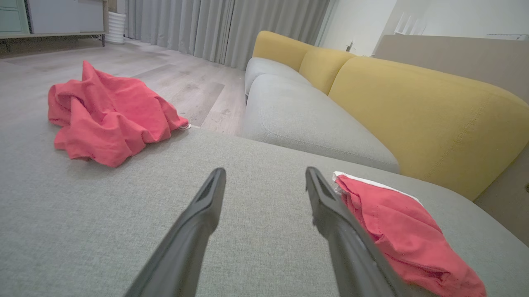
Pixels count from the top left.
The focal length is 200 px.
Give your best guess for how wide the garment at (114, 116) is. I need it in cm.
18.6 centimeters, roughly.

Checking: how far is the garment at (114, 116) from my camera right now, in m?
Estimated at 0.270 meters.

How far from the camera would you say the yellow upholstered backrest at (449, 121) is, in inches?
Its depth is about 25.9 inches.

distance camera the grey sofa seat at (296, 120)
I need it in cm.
Approximately 72.0 centimeters.

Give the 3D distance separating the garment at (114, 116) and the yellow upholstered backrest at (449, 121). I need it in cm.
Close to 91.2 centimeters.

